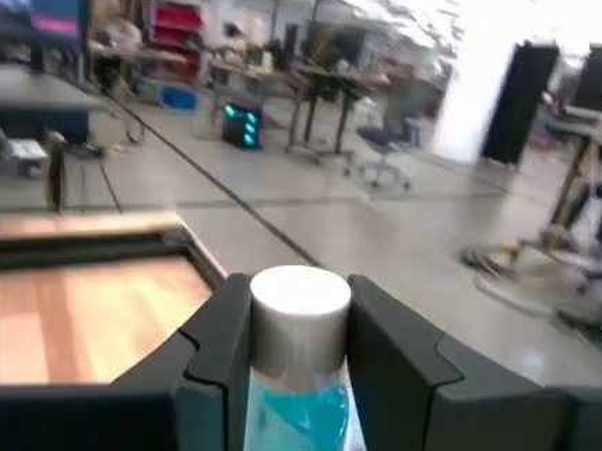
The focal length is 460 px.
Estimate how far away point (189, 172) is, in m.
3.955
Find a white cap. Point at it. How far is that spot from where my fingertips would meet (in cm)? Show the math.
Where the fingertips would meet: pixel (298, 293), depth ≈ 10.9 cm
White cap: pixel (302, 293), depth ≈ 9.5 cm
Forward = object depth - fingertip depth = 9.5 - 10.9 = -1.4 cm
Right of the fingertips ≈ 0.0 cm
Down from the fingertips ≈ -0.2 cm
Straight-line distance = sqrt(forward^2 + right^2 + down^2) = sqrt((-1.4)^2 + 0.0^2 + (-0.2)^2) = 1.4 cm
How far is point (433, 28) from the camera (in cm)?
529.3
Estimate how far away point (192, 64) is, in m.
6.056
